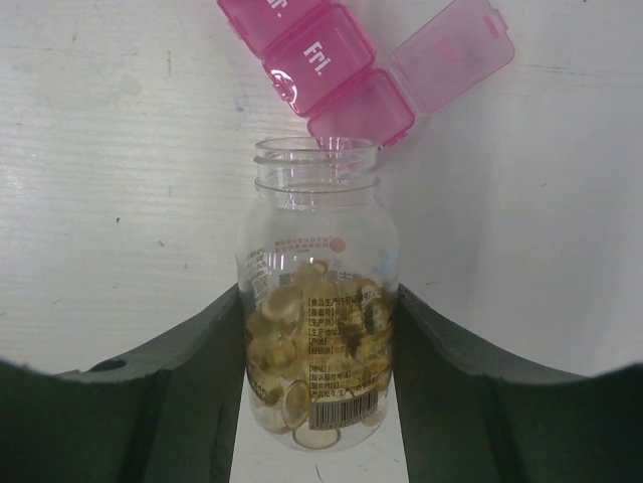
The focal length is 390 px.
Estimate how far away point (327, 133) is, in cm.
16.0
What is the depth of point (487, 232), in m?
0.19
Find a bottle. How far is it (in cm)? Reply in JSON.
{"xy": [317, 249], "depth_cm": 10.7}
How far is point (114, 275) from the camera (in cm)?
20.3
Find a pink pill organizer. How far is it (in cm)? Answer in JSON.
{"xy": [315, 52], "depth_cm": 15.1}
